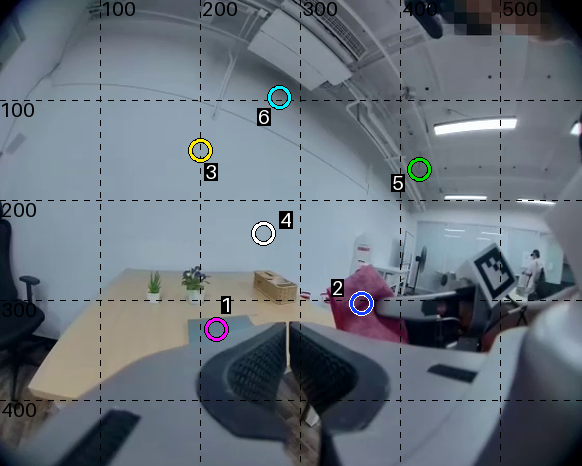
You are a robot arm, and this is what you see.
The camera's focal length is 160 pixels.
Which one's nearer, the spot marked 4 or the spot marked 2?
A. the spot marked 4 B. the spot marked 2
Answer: B
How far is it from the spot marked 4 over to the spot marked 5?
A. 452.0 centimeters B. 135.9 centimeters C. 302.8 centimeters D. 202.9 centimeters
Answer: A
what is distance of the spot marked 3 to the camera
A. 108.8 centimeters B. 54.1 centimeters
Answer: A
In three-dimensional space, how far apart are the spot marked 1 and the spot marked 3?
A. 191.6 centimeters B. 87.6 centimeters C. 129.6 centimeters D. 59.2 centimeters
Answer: C
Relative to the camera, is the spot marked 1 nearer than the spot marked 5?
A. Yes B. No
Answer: A
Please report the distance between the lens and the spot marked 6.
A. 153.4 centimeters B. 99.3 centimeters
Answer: A
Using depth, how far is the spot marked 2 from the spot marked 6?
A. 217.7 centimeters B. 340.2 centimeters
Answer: A
